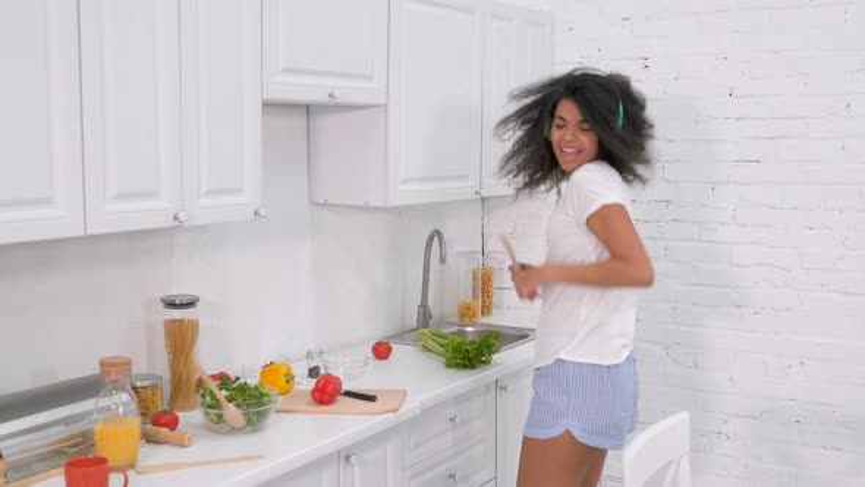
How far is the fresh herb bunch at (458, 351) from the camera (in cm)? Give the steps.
Edges: (416, 340), (500, 344)
True size ≈ 25.9 cm
Size in pixels = √((500 - 416)² + (344 - 340)²) = 84 px
Focal length ≈ 960 px
Distance from the camera = focal length · true size / size in pixels = 960 · 25.9 / 84 = 296.0 cm
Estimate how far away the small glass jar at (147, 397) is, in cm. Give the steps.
Edges: (135, 373), (149, 419)
True size ≈ 11.6 cm
Size in pixels = √((149 - 135)² + (419 - 373)²) = 48 px
Distance from the camera = focal length · true size / size in pixels = 960 · 11.6 / 48 = 232.0 cm
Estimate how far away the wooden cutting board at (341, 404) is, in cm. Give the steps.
Edges: (277, 402), (404, 402)
True size ≈ 33.4 cm
Size in pixels = 404 - 277 = 127 px
Distance from the camera = focal length · true size / size in pixels = 960 · 33.4 / 127 = 252.5 cm
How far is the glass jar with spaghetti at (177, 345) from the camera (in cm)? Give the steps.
Edges: (179, 293), (182, 412)
True size ≈ 30.1 cm
Size in pixels = √((182 - 179)² + (412 - 293)²) = 119 px
Distance from the camera = focal length · true size / size in pixels = 960 · 30.1 / 119 = 242.8 cm
